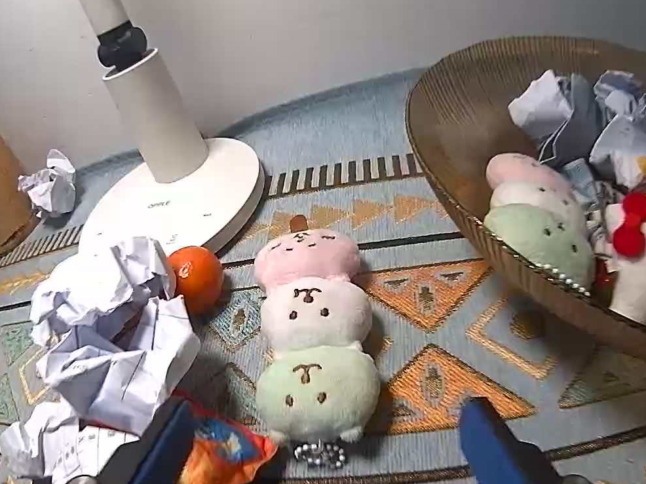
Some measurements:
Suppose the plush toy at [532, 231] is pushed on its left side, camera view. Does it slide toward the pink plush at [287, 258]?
no
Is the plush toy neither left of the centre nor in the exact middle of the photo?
yes
